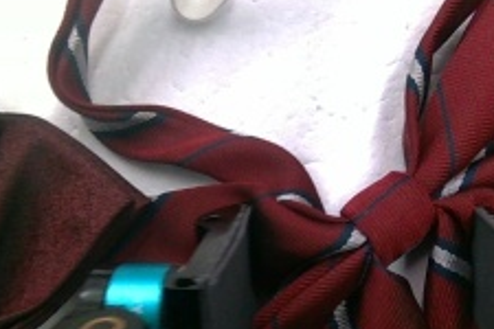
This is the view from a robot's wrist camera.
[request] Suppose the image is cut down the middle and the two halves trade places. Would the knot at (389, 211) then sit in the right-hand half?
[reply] no
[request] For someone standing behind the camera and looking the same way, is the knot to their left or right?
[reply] right
